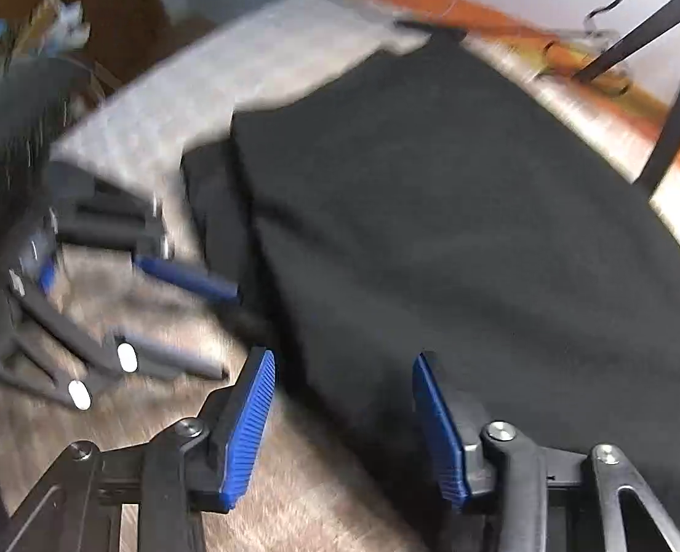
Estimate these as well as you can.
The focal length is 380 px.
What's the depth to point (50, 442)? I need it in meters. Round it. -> around 0.15 meters
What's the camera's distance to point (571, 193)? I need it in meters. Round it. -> around 0.19 meters
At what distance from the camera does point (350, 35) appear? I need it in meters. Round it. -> around 0.31 meters
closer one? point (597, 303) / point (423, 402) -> point (423, 402)
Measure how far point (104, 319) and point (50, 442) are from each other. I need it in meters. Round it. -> around 0.08 meters
